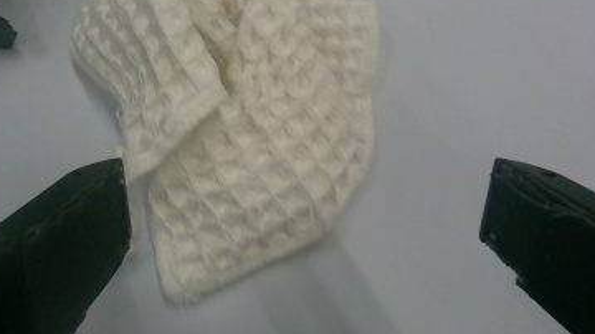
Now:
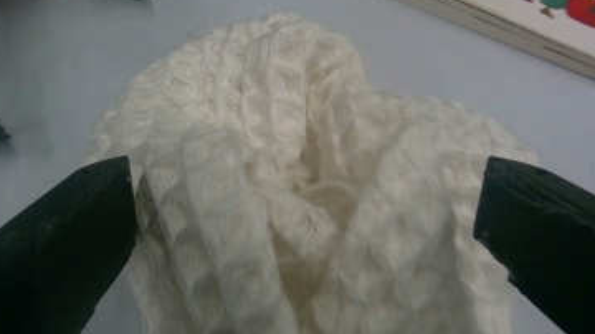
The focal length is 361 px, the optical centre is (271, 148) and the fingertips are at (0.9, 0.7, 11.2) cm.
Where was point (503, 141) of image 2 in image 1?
out of view
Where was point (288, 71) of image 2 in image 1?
out of view
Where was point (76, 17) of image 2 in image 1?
out of view
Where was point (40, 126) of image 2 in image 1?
[36, 38]
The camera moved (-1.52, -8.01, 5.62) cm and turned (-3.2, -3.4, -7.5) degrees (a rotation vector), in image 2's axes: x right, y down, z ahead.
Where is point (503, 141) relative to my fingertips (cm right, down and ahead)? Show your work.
Match in image 1: out of view, so can't triangulate
Estimated depth ≈ 10.9 cm
Right of the camera = (x - centre x) · depth / focal length = (503 - 271) · 10.9 / 361 = 7.0 cm
Down from the camera = (y - centre y) · depth / focal length = (141 - 148) · 10.9 / 361 = -0.2 cm
From the fingertips = (right, down, depth) - fingertips = (7.0, -0.2, 10.9) - (0.9, 0.7, 11.2) = (6.1, -0.9, -0.3) cm
Between the fingers? no
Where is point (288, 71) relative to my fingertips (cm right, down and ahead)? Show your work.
Match in image 1: out of view, so can't triangulate
Estimated depth ≈ 10.3 cm
Right of the camera = (x - centre x) · depth / focal length = (288 - 271) · 10.3 / 361 = 0.5 cm
Down from the camera = (y - centre y) · depth / focal length = (71 - 148) · 10.3 / 361 = -2.2 cm
From the fingertips = (right, down, depth) - fingertips = (0.5, -2.2, 10.3) - (0.9, 0.7, 11.2) = (-0.4, -2.9, -0.9) cm
Between the fingers? no
